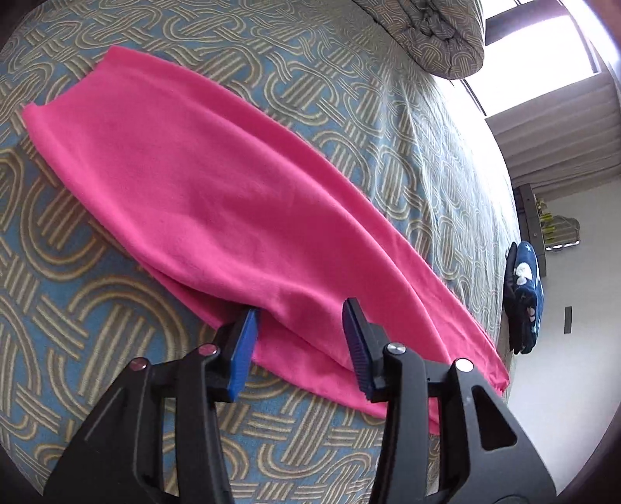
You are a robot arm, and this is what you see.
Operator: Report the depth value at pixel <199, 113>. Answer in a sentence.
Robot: It's roughly 120 millimeters from the lens.
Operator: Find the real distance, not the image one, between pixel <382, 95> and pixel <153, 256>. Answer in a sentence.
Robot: I'd say 305 millimeters.
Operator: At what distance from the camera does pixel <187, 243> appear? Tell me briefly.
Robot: Looks like 110 millimeters.
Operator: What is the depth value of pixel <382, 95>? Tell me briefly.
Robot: Roughly 250 millimeters.
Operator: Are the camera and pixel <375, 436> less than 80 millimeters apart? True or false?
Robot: false
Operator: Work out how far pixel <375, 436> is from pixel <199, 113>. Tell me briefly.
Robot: Approximately 282 millimeters.
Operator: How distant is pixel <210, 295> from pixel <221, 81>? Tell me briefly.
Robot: Looks like 146 millimeters.
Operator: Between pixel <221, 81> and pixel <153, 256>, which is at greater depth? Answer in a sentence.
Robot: Pixel <221, 81> is deeper.
